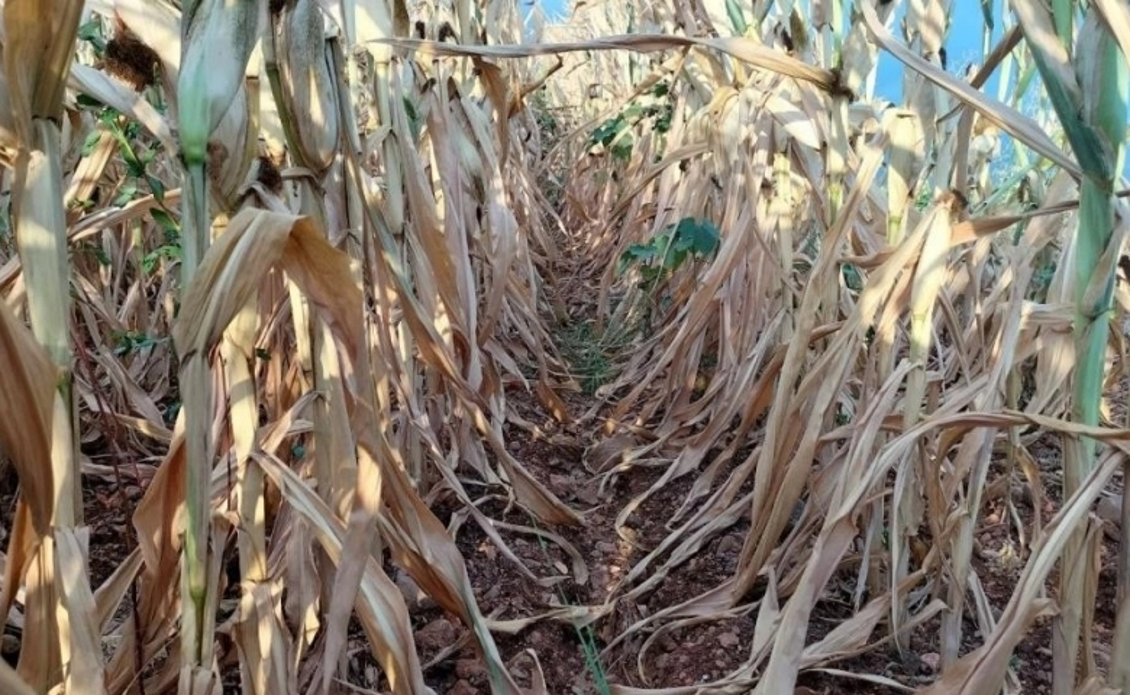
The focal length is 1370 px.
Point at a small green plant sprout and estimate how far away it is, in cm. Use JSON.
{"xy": [670, 249], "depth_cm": 272.0}
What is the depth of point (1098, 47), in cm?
150.9
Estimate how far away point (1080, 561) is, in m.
1.610
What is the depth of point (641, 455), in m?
2.658
